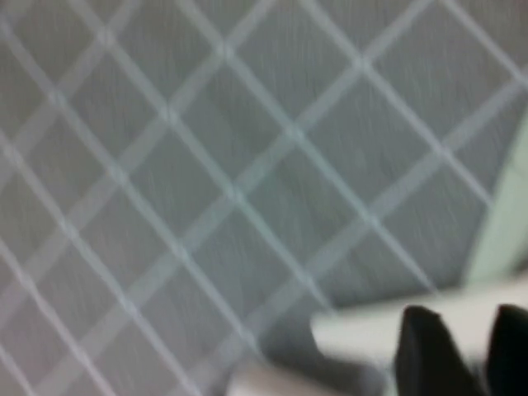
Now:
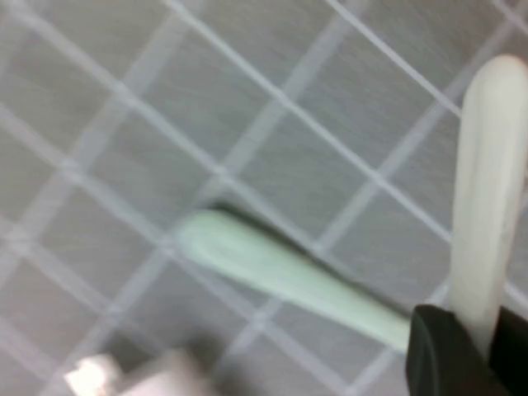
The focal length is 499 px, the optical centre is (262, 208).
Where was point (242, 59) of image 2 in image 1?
[388, 92]
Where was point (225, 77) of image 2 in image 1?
[369, 108]
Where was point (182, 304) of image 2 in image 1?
[297, 313]
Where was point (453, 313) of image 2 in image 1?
on the gripper
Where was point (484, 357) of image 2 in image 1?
on the gripper
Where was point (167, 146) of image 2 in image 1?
[303, 166]
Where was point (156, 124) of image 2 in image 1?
[296, 144]
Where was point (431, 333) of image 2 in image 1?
on the gripper
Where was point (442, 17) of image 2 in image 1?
out of view
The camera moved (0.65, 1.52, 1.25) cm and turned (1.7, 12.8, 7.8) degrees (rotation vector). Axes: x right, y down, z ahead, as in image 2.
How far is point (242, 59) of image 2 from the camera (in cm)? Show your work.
Match in image 1: (388, 92)
Lens distortion: small
Corrected for the turn = (388, 92) rotated by (-1.7, -12.8, -7.8) degrees = (259, 102)
Disparity in y = 102 - 59 = 43 px
Pixels from centre = 102 - 208 = -106 px
Depth = (focal length × move down - pixels from centre × move ahead) / disparity = (499 × 1.52 - (-106) × 1.25) / 43 = (758.48 - (-132.5)) / 43 = 890.98 / 43 = 20.7 cm
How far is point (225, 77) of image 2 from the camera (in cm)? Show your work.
Match in image 1: (369, 108)
Lens distortion: small
Corrected for the turn = (369, 108) rotated by (-1.7, -12.8, -7.8) degrees = (243, 119)
Disparity in y = 119 - 77 = 42 px
Pixels from centre = 119 - 208 = -89 px
Depth = (focal length × move down - pixels from centre × move ahead) / disparity = (499 × 1.52 - (-89) × 1.25) / 42 = (758.48 - (-111.25)) / 42 = 869.73 / 42 = 20.7 cm
